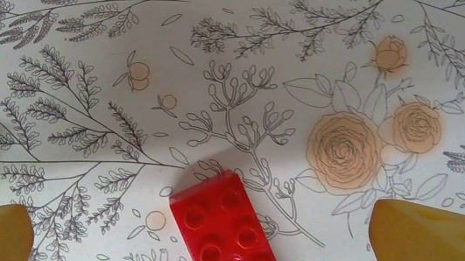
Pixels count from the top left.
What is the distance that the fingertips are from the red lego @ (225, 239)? about 2.1 in
